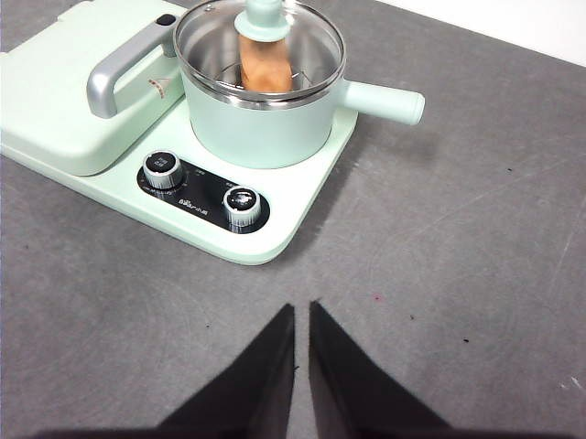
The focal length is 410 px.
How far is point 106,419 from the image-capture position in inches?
12.94

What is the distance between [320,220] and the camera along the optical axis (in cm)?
45.4

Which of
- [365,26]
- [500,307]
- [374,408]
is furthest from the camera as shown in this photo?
[365,26]

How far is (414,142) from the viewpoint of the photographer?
53.5 cm

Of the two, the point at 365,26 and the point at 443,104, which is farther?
the point at 365,26

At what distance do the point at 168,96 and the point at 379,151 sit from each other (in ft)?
0.844

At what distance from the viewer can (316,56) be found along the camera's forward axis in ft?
1.364

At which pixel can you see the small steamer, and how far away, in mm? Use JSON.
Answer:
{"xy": [261, 128], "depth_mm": 371}

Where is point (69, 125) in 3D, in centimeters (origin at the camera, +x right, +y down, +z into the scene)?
(-21.2, -8.5, 38.0)

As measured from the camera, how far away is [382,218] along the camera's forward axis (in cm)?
46.3

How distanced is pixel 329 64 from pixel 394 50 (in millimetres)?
291

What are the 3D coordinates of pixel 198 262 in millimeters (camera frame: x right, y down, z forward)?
(-102, 44, 412)

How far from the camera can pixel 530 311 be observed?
16.30 inches

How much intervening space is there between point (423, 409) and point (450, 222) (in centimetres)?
42.6

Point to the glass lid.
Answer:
(221, 37)

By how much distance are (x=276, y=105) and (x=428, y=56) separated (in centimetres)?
39.6

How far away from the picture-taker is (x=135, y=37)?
0.399m

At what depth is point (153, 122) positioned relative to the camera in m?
0.428

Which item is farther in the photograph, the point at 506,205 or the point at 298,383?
the point at 506,205
